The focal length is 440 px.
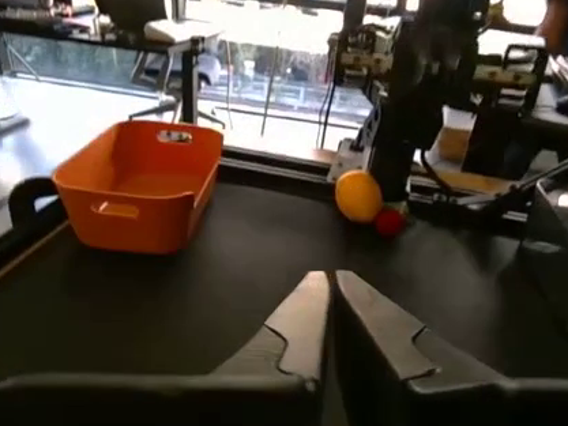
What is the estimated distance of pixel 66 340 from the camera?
36.3cm

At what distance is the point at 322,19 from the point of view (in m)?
2.931

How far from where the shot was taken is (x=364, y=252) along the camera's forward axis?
1.661 feet

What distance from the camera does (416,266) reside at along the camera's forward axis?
494 millimetres

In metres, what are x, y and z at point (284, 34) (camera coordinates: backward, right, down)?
(-2.991, 0.001, -1.210)

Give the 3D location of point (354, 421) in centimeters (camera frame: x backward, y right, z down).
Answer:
(-8.1, 1.3, 3.9)

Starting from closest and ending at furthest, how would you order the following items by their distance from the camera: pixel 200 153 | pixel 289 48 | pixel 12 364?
pixel 12 364, pixel 200 153, pixel 289 48

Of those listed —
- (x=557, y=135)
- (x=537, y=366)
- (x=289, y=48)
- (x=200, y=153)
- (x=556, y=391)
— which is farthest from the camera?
(x=289, y=48)

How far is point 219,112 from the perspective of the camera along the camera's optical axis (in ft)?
10.017

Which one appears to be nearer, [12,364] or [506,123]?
[12,364]

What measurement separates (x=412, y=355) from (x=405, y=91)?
456 millimetres

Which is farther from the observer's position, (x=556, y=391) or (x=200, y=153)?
(x=200, y=153)

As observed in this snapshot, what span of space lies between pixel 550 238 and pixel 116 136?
525 millimetres

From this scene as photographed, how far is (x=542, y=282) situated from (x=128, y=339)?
16.75 inches

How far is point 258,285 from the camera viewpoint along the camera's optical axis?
443mm

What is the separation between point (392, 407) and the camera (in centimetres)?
6.1

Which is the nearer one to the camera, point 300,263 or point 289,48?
point 300,263

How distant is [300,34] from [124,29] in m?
1.338

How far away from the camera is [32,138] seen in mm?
2766

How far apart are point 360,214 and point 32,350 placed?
0.367m

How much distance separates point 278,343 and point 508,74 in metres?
0.484

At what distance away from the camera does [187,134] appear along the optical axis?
0.580 meters

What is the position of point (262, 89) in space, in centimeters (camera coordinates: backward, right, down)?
(-316.5, -15.5, -88.7)
